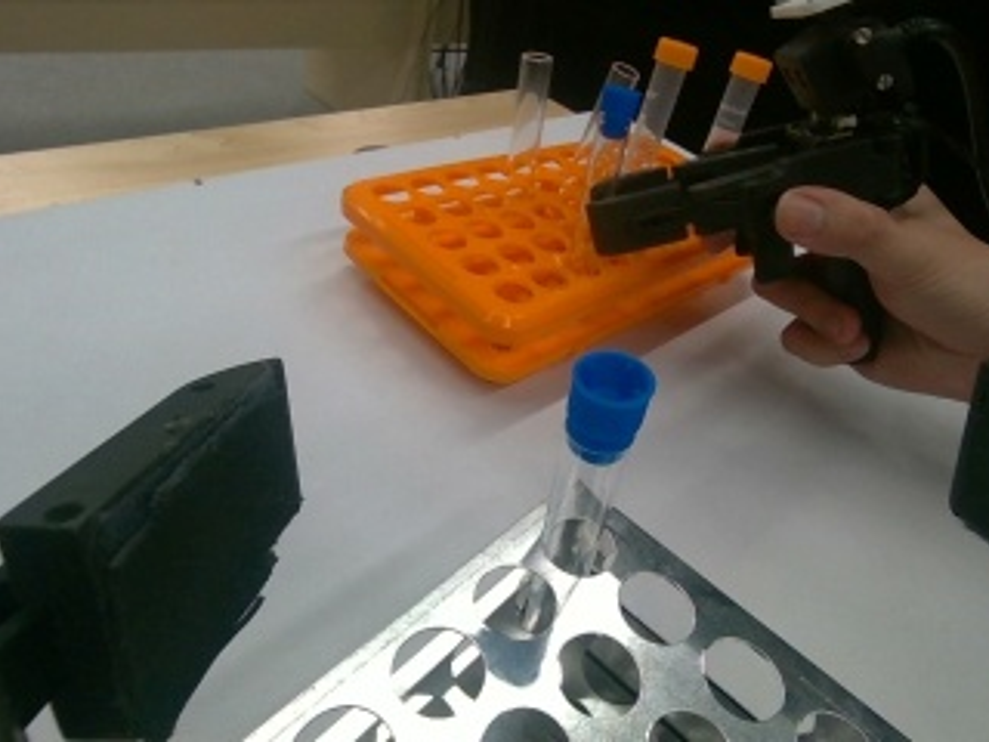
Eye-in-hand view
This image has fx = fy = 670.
Planning a pinch grasp on the blue cap at (613, 381): how wide is it (cm)?
Answer: 1.5 centimeters
Tell me which of the tube at (752, 69) and the orange rack at (468, 236) is more distant from the lens.
Answer: the tube
Give the depth of the blue cap at (613, 381) relative to the camera. Give it in cm.
Answer: Approximately 13.7 centimeters.
The blue cap at (613, 381) from the orange rack at (468, 236), distance (cm)?
Answer: About 19.5 centimeters, straight-line.
What does the blue cap at (613, 381) measure lengthwise (cm)?
Answer: Looks like 2.3 centimeters.
